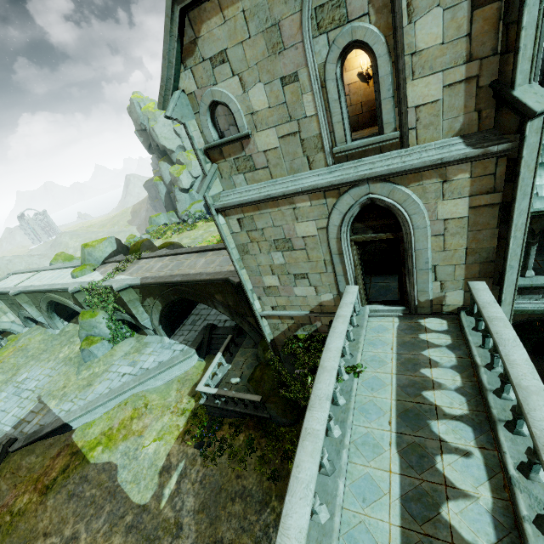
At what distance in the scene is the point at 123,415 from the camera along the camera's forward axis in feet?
52.3

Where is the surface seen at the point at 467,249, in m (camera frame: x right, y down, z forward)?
(4.91, -0.56, 6.82)

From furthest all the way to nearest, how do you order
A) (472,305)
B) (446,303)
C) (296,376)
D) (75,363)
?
(75,363) → (296,376) → (446,303) → (472,305)

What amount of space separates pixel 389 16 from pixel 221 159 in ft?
16.1

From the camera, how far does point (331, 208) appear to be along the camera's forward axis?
7414mm

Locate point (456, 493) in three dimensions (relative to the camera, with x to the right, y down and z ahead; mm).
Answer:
(3008, 3603, 4426)

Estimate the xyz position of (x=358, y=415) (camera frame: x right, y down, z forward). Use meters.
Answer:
(1.89, 3.13, 5.95)

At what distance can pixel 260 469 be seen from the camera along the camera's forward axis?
1121 cm

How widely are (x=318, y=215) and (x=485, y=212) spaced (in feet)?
12.7

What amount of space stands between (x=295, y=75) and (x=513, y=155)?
486 cm

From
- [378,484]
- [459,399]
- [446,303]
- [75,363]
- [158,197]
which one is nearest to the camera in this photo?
[378,484]

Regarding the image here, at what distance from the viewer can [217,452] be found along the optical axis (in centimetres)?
1248

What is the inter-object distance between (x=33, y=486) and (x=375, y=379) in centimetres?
1836

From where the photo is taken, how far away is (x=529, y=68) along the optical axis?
4949 millimetres

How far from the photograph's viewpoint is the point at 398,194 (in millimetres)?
6598

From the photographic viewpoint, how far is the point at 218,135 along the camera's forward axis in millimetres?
7695

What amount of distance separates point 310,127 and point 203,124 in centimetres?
301

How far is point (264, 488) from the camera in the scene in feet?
35.4

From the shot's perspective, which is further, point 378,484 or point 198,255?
point 198,255

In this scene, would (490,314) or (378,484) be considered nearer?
(378,484)

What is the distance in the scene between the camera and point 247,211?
839 cm

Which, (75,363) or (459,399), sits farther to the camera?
(75,363)

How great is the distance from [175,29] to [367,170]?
18.1 ft
